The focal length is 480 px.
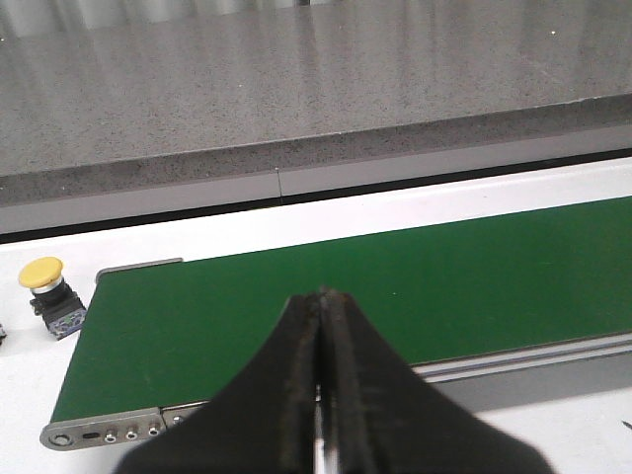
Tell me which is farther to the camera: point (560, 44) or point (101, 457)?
point (560, 44)

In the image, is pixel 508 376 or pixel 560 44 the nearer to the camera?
pixel 508 376

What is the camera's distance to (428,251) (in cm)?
43.5

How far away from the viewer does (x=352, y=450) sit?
68mm

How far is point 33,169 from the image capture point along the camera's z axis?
56.0 centimetres

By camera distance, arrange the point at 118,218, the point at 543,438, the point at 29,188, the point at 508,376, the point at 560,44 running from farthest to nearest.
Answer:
the point at 560,44, the point at 118,218, the point at 29,188, the point at 508,376, the point at 543,438

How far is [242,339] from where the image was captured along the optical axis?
0.37 metres

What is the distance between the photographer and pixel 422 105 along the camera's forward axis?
616mm

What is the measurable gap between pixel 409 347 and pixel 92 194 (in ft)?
1.41

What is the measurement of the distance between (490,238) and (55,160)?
0.49 m

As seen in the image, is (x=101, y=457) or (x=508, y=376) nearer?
(x=101, y=457)

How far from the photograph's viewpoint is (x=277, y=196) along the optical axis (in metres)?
0.63

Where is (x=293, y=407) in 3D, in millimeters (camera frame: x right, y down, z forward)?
(-3, 28, 71)

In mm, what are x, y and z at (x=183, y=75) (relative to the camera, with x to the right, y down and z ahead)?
(-212, -221, 771)

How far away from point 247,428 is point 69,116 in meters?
0.71

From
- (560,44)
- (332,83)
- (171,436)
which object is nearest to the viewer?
(171,436)

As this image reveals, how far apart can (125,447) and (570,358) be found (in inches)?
13.51

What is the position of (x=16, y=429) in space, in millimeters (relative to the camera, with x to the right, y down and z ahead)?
(-247, 176, 400)

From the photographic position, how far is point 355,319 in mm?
101

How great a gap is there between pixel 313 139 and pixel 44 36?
78.2 centimetres

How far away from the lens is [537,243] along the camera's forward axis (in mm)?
431

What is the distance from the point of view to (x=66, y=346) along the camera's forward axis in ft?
1.54

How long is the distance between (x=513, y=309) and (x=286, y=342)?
32.5cm
